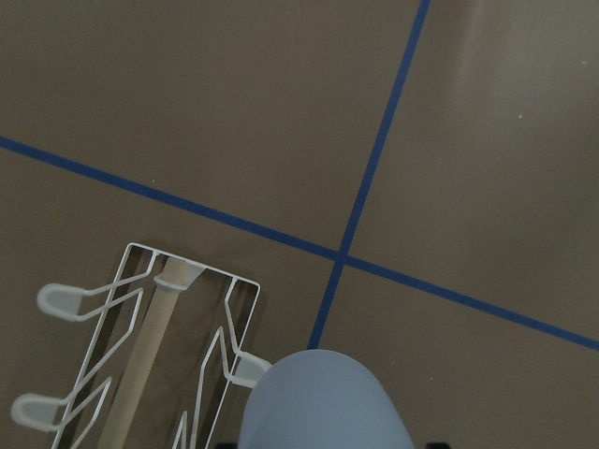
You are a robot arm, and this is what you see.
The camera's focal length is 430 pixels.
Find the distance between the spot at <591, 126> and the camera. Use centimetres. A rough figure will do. 48 cm
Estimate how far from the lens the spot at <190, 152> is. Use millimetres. 429 mm
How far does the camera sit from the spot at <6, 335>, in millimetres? 404 mm
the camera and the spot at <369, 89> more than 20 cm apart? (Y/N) Y
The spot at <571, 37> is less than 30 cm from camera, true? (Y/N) N
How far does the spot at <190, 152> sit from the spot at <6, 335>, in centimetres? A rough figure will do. 24 cm
